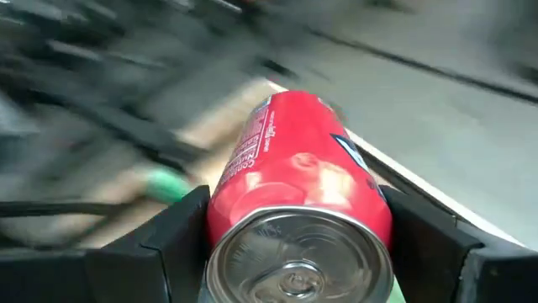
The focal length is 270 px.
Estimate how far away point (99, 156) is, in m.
1.14
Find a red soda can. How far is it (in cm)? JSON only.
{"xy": [299, 218], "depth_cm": 7.5}
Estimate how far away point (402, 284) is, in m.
0.09
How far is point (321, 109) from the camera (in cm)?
13.8
